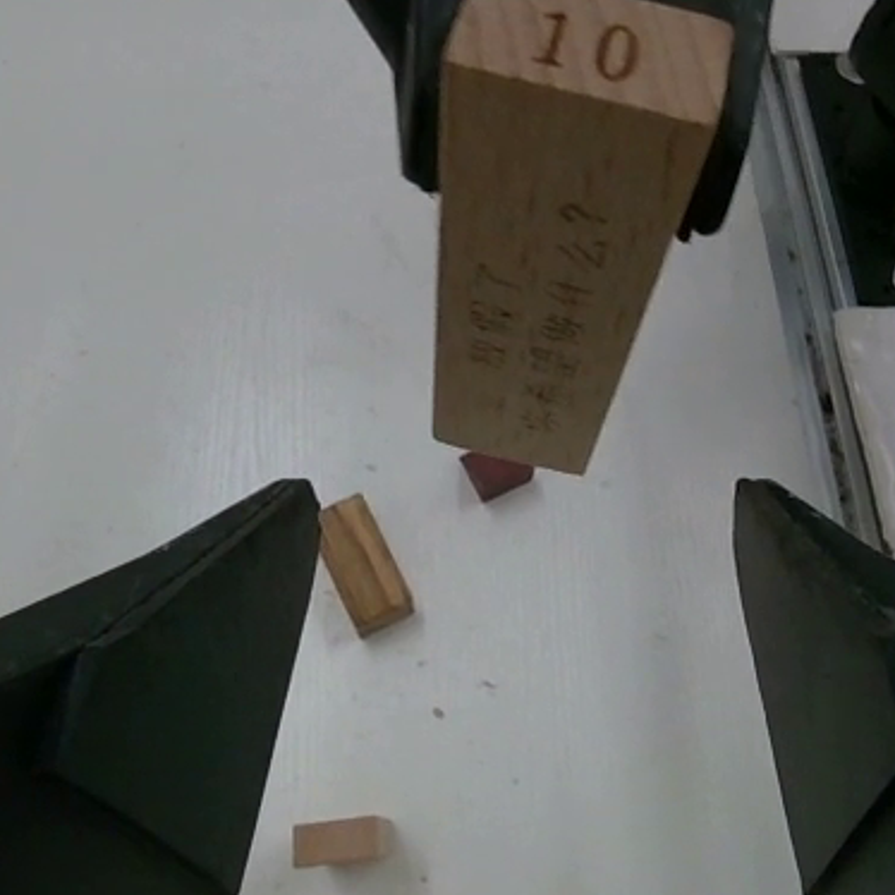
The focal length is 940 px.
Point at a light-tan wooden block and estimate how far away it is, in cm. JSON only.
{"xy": [582, 96], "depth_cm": 8.1}
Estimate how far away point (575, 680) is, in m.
0.455
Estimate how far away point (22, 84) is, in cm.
57.2
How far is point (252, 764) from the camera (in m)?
0.122
